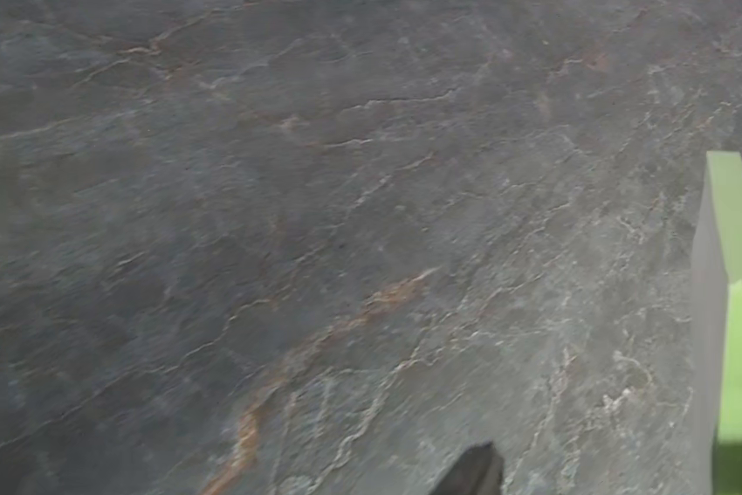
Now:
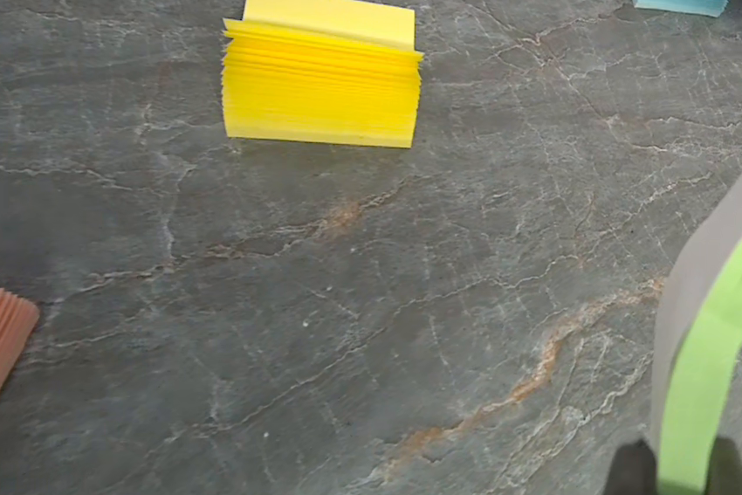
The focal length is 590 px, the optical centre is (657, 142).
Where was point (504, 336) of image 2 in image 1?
[174, 433]
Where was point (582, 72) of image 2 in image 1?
[234, 73]
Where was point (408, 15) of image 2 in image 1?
out of view
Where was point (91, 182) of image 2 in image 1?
out of view
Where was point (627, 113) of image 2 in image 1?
[309, 109]
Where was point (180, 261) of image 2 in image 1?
out of view
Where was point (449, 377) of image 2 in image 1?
out of view
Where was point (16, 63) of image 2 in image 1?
out of view
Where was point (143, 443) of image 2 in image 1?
out of view
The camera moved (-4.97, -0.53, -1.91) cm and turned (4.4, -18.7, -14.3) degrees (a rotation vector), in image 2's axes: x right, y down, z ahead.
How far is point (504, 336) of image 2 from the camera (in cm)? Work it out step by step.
In image 1: (174, 433)
Lens distortion: small, but non-square pixels can throw off triangulation
Depth ≈ 27.4 cm
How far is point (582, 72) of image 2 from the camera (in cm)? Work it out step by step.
In image 1: (234, 73)
Lens distortion: small
Corrected for the turn = (234, 73) rotated by (-4.4, 18.7, 14.3) degrees = (497, 61)
Shift in x = 497 - 582 = -85 px
Pixels from centre = 497 - 657 = -160 px
Depth = (focal length * move right - pixels from centre * move ahead) / shift = (590 * (-4.97) - (-160) * (-1.91)) / (-85) = (-2932.3 - 305.6) / (-85) = -3237.9 / (-85) = 38.1 cm
